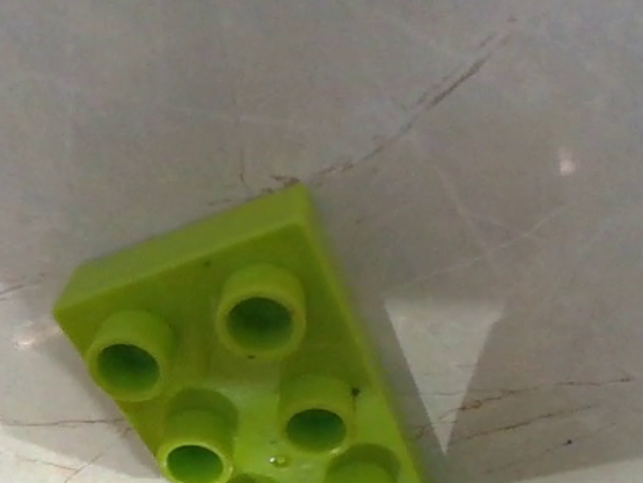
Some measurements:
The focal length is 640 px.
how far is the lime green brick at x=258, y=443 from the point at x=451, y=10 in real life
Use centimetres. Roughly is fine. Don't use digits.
six centimetres
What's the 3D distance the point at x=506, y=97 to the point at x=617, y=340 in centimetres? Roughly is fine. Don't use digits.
four centimetres
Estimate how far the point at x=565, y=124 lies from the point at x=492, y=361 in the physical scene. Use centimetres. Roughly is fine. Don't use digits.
three centimetres
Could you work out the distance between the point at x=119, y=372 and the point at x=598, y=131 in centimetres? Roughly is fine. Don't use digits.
six centimetres
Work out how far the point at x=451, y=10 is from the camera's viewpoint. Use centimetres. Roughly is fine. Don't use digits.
seven centimetres
